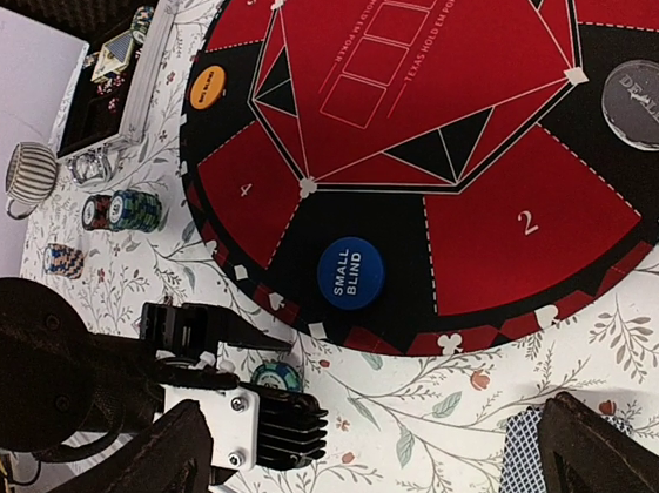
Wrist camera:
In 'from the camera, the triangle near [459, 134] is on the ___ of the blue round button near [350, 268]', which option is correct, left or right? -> Right
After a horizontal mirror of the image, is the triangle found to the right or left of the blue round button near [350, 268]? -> Left
